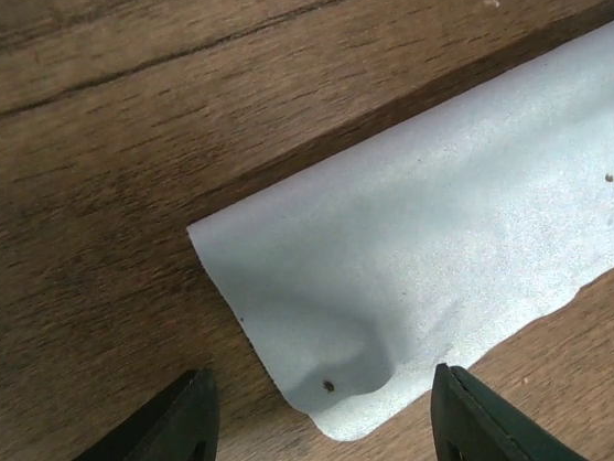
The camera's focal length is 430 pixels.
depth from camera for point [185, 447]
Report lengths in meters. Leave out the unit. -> 0.08
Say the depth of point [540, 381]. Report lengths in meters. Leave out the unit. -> 0.13
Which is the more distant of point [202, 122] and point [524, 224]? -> point [524, 224]
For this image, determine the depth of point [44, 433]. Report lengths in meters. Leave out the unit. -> 0.09
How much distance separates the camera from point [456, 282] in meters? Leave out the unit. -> 0.11
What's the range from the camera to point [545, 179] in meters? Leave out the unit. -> 0.11
